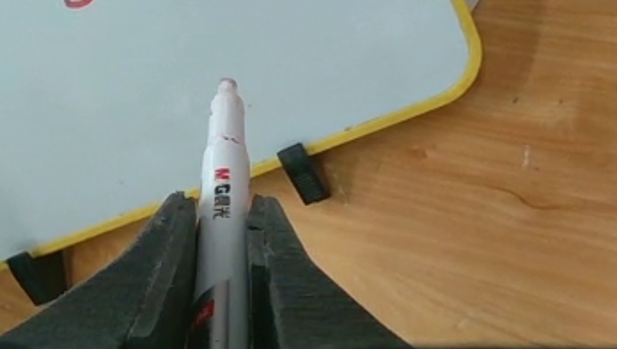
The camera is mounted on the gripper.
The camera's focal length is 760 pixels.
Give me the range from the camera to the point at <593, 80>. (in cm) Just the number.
36.1
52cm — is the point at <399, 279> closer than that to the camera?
yes
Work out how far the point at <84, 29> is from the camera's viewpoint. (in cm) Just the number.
33.7
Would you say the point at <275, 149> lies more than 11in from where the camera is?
yes
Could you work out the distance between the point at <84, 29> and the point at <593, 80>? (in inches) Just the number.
9.3
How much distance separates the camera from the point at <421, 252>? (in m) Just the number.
0.366
